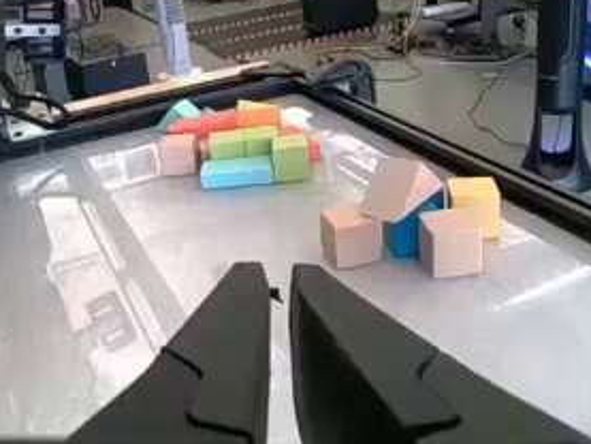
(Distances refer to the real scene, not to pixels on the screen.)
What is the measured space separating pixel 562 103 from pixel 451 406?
9.166ft

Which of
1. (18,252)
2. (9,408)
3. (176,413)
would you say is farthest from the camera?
(18,252)

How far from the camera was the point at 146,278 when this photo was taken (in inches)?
17.77

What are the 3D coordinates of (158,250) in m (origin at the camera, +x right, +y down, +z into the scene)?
(-0.098, 0.020, 0.484)

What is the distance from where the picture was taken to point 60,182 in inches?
24.36

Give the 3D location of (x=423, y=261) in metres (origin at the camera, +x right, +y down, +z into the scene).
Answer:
(0.077, 0.024, 0.445)

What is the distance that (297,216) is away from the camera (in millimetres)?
521

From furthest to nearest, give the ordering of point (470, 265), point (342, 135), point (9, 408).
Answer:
1. point (342, 135)
2. point (470, 265)
3. point (9, 408)

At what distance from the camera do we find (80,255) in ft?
1.586

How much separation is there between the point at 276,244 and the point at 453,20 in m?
4.158

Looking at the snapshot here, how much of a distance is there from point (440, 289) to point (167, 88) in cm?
51.1

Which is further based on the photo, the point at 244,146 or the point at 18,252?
the point at 244,146

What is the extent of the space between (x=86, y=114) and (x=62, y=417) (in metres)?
0.498

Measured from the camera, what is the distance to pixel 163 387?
6.6cm

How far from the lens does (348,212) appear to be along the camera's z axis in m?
0.452

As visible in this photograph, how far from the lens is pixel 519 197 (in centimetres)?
51.5

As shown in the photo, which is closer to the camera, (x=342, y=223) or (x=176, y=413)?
(x=176, y=413)

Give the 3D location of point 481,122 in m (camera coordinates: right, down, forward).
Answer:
(0.784, -0.433, 3.092)

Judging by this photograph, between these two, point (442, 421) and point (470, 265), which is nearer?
point (442, 421)

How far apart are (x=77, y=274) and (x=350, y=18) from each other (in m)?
4.105

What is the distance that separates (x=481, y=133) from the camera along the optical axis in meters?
2.997

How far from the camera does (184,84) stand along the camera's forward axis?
0.828 m

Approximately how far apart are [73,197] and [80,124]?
0.569 feet
